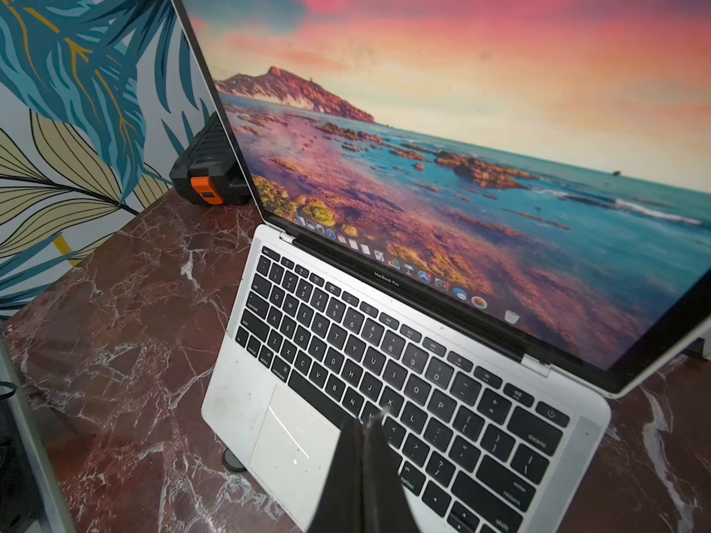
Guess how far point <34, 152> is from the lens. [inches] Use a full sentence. Measured from the camera, point <34, 152> is 19.9 in away.
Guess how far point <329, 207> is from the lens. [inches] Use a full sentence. Measured from the camera, point <329, 207> is 8.9 in away.
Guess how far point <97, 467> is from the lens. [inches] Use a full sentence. Measured from the camera, point <97, 467> is 13.5 in away.
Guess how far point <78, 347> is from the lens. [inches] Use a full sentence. Measured from the camera, point <78, 347> is 17.7 in away.
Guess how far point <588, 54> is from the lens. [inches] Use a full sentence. Measured from the camera, point <588, 54> is 3.6 in away.
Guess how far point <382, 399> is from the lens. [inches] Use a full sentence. Measured from the camera, point <382, 399> is 9.2 in away.
